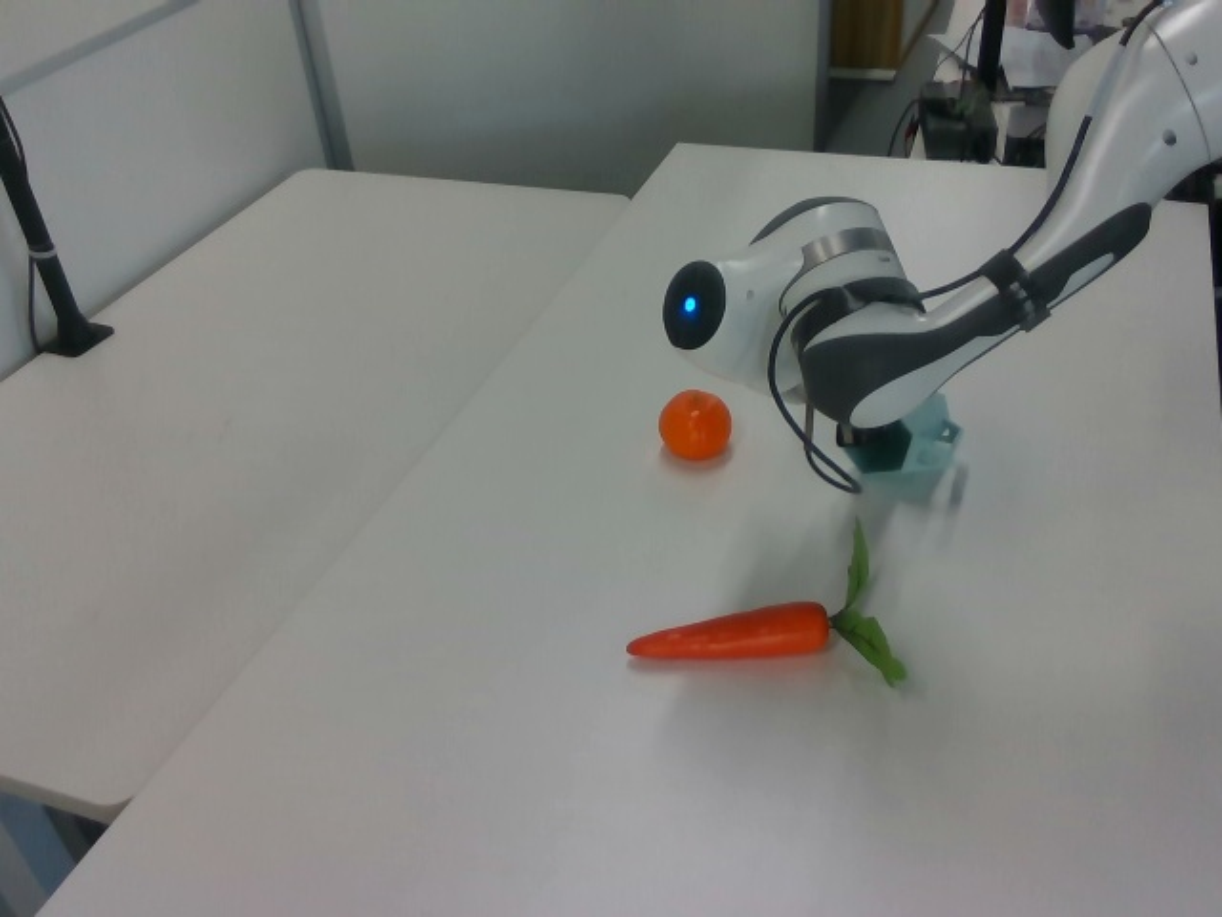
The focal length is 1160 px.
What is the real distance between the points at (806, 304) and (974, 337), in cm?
12.1
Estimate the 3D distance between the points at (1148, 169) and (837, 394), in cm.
25.0
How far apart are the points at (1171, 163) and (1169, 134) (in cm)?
2.1
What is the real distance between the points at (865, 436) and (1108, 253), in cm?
33.1
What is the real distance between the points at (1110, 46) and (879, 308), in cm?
22.9
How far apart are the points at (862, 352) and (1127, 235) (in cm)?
19.0
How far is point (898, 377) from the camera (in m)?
0.82
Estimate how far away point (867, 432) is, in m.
1.09
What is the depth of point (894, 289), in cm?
83.8
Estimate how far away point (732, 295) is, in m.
0.86
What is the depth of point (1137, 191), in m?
0.77
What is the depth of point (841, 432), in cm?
107.6
